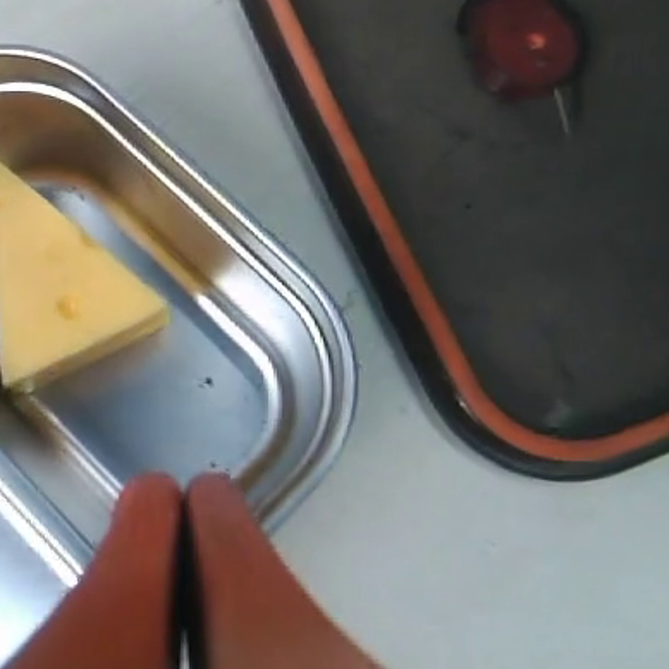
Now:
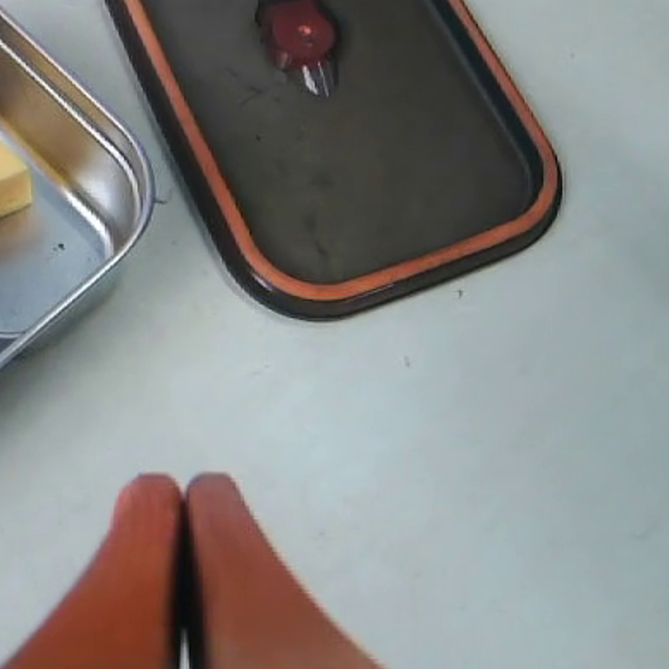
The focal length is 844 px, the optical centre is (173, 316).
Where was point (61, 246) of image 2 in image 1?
[208, 382]
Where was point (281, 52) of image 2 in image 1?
[497, 73]
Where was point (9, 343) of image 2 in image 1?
hidden
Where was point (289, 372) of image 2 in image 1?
[526, 553]
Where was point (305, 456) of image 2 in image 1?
out of view
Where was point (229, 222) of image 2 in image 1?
[438, 350]
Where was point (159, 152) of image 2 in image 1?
[329, 234]
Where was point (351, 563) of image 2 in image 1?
out of view
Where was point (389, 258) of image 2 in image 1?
[666, 385]
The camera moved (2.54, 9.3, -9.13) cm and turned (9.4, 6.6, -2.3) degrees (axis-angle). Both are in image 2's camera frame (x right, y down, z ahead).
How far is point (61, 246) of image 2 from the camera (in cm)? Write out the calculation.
In image 1: (208, 382)
Lens distortion: small
Without the rotation = (208, 382) rotated by (-9.4, -6.6, 2.3) degrees = (104, 524)
Shift in y = 524 - 246 = 278 px
Pixels from centre = 524 - 316 = 208 px
Depth = (focal length * move down - pixels from centre * move ahead) / shift = (844 * 9.3 - 208 * (-9.13)) / 278 = (7849.2 - (-1899.04)) / 278 = 9748.24 / 278 = 35.1 cm
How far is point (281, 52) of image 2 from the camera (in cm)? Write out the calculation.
In image 1: (497, 73)
Lens distortion: small
Without the rotation = (497, 73) rotated by (-9.4, -6.6, 2.3) degrees = (388, 234)
Shift in y = 234 - 52 = 182 px
Pixels from centre = 234 - 316 = -82 px
Depth = (focal length * move down - pixels from centre * move ahead) / shift = (844 * 9.3 - (-82) * (-9.13)) / 182 = (7849.2 - 748.66) / 182 = 7100.54 / 182 = 39.0 cm
